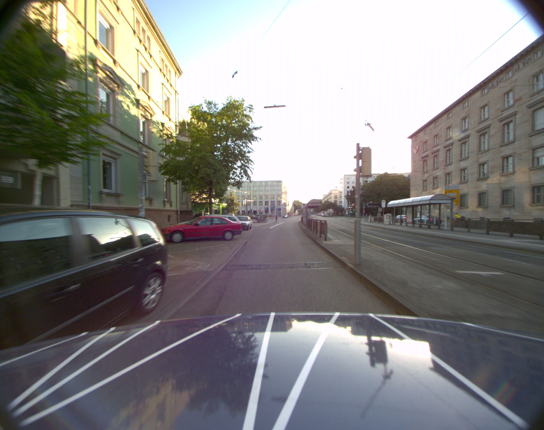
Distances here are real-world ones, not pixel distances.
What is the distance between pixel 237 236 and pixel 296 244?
3.57 meters

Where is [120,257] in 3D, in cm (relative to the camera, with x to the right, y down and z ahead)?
(-198, 53, 248)

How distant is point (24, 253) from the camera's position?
1714mm

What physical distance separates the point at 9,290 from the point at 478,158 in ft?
142

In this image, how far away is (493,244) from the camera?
362 inches

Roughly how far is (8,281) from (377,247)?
427 inches

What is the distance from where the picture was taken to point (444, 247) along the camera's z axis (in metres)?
9.48

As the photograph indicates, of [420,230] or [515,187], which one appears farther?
[515,187]

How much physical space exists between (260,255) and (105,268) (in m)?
5.73

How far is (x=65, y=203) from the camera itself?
818 centimetres

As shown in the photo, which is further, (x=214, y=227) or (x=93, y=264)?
(x=214, y=227)

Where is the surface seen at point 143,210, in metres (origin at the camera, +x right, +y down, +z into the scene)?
(-9.19, -0.48, 13.55)

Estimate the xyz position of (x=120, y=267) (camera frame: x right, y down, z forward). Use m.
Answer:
(-1.95, 0.64, 2.43)

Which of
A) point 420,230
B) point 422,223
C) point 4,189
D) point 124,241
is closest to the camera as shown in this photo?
point 124,241

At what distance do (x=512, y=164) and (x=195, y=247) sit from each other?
37.2m

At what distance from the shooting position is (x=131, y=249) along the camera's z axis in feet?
8.80

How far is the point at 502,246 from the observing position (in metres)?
8.72

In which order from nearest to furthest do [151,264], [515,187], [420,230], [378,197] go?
1. [151,264]
2. [420,230]
3. [515,187]
4. [378,197]

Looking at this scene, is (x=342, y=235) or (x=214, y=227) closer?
(x=214, y=227)

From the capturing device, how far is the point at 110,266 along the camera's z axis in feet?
7.94

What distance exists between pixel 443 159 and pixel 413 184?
10365mm

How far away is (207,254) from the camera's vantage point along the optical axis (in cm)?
796

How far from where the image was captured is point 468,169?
3005cm
